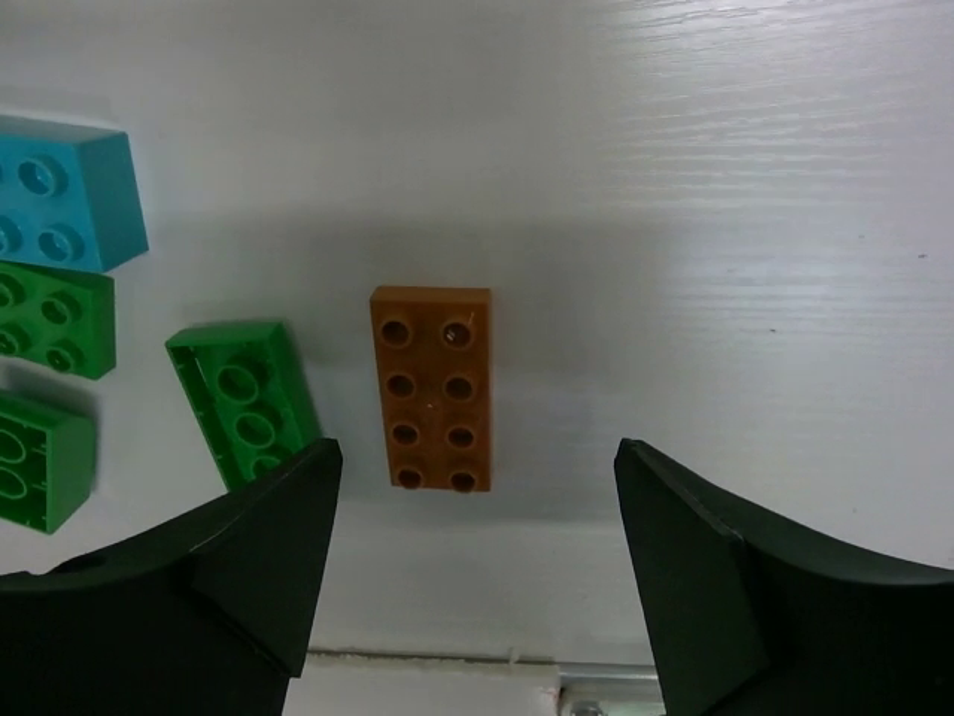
The lateral move that lines the hand up with the orange-brown lego @ column 433, row 331 is 0.4 in left.
In the photo, the lime green brick @ column 48, row 443 is found to the left of the gripper.
Looking down the gripper's axis, the fingertips are behind the lime green brick @ column 48, row 443 by 0.6 in.
